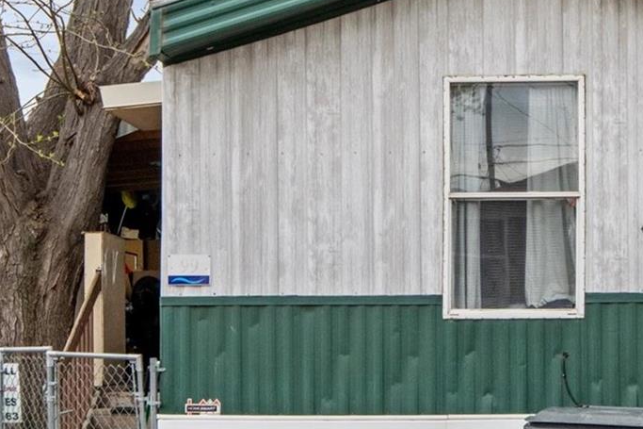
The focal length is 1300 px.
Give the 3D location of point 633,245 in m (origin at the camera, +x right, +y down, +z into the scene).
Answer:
(1.90, 0.19, 7.90)

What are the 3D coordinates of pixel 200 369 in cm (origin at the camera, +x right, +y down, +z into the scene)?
(-75, 95, 805)

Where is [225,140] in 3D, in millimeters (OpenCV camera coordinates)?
(-596, -462, 8172)

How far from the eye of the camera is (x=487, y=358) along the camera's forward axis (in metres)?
7.94

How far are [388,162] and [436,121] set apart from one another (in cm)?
39

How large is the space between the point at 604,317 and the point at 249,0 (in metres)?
2.89

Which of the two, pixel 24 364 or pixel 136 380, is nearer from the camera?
pixel 136 380

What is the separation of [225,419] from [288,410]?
0.39 metres

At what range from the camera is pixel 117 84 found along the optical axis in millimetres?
10794

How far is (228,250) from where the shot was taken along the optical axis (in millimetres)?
8096

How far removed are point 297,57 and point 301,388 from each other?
2.06 m

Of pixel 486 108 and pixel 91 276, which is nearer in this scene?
pixel 486 108

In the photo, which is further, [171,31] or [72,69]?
[72,69]

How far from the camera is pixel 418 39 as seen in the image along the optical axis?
26.7 feet

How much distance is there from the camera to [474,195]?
803 cm

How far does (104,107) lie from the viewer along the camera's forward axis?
9638 millimetres

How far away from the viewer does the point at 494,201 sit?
806 centimetres

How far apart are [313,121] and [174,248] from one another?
3.84ft

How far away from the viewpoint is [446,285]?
7.96m

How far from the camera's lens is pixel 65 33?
10.8 m

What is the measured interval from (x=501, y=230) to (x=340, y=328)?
3.83 feet
